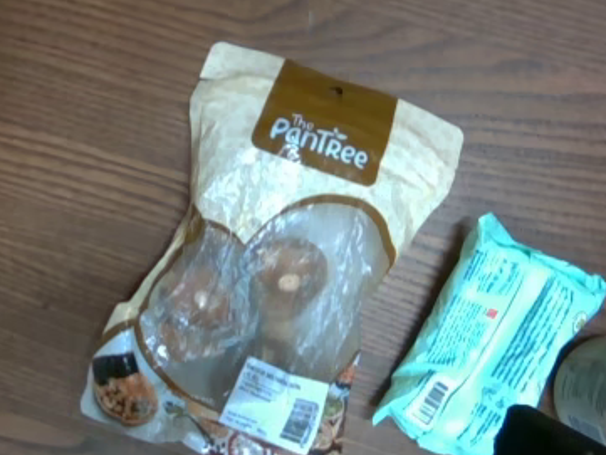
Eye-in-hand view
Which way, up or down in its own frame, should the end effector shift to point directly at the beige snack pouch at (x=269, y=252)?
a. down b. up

a.

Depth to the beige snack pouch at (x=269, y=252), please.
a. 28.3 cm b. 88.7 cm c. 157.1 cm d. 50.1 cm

a.

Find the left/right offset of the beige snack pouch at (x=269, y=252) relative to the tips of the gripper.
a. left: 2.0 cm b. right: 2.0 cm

b.

